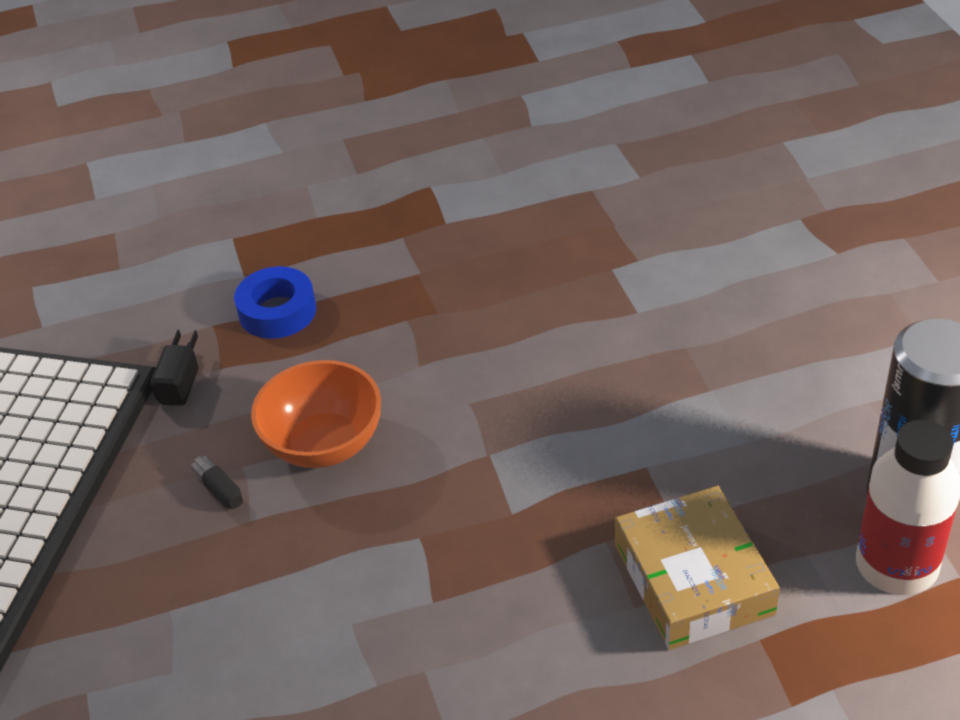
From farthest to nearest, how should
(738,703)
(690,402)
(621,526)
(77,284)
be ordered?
(77,284), (690,402), (621,526), (738,703)

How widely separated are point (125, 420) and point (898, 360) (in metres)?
0.508

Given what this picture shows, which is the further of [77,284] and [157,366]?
[77,284]

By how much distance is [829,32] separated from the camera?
127.5 cm

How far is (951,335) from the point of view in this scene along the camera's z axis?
0.811 m

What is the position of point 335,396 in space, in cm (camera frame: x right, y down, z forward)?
(-9.9, 2.5, 97.9)

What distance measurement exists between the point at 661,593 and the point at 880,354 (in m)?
0.275

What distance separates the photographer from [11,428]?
3.186ft

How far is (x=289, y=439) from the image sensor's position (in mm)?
964

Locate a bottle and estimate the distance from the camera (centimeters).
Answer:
[909,510], 79.6 centimeters

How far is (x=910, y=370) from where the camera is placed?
0.798 meters

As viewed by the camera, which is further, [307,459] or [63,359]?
[63,359]

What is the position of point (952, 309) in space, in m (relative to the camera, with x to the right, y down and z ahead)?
(0.336, -0.036, 1.017)

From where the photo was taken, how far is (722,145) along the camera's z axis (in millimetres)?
1169

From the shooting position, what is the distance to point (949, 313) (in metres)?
1.014

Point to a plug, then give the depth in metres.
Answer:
(217, 482), 0.928 metres

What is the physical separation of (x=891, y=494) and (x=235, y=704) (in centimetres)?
39.2

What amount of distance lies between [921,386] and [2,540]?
0.565 m

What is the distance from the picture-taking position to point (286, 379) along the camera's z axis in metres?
0.969
